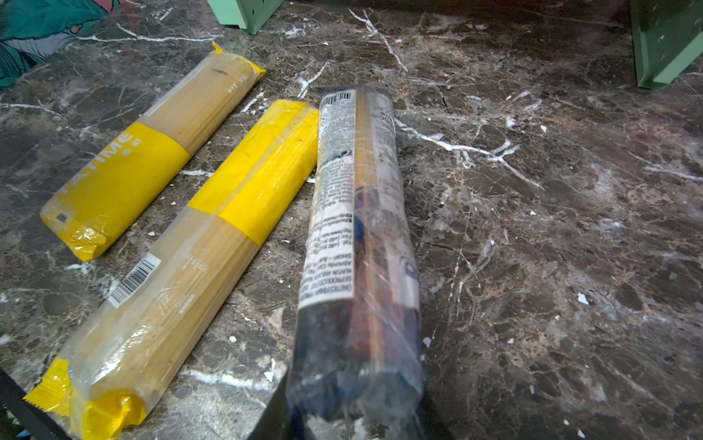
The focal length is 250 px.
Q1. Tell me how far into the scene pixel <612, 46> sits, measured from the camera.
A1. I'd say 285 mm.

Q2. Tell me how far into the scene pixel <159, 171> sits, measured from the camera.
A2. I'd say 251 mm.

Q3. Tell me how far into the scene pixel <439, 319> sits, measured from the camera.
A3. I'd say 181 mm.

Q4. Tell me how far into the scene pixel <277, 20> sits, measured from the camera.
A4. I'd say 389 mm.

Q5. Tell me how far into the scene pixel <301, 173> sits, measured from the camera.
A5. I'd say 233 mm.

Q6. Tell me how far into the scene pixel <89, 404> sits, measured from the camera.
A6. I'd say 149 mm.

